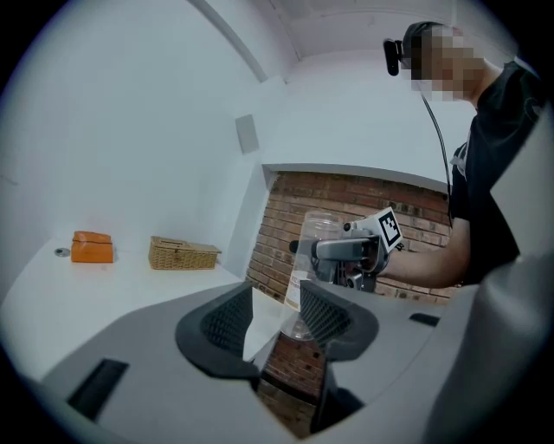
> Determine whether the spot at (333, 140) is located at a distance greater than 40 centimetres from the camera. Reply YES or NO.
YES
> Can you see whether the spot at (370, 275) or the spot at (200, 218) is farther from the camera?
spot at (200, 218)
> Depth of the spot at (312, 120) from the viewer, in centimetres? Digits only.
66.4
